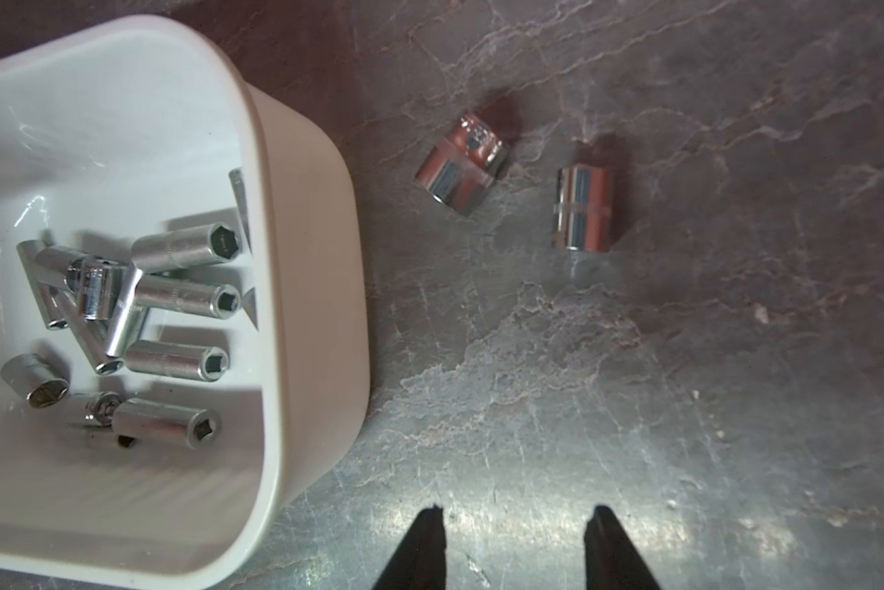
Cropping away the half of the image without the slim socket at pixel (144, 419), which half would be kept, right or left?
left
As the wrist camera sees it, which direction, left or right, brings the gripper toward contact with the short socket at pixel (35, 381)?
left
